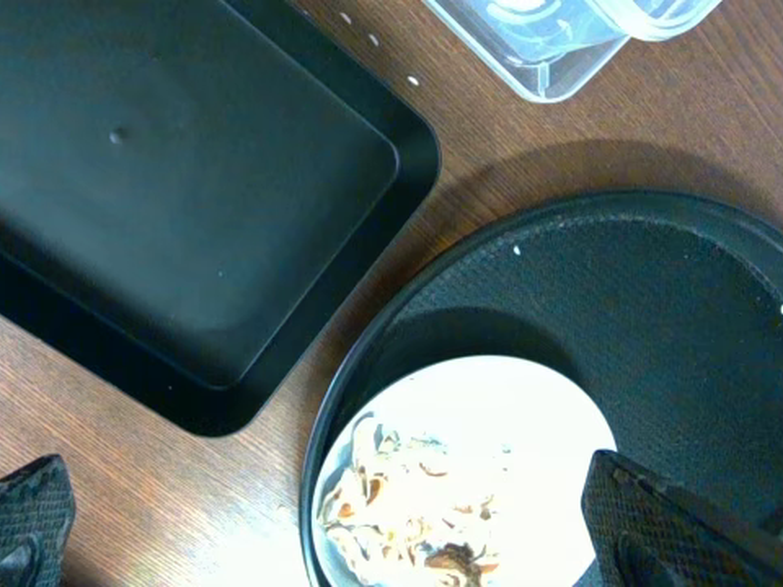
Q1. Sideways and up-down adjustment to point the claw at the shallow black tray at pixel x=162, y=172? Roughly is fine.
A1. 9 cm left, then 1 cm up

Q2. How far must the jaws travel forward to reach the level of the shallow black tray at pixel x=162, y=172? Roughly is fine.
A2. 20 cm

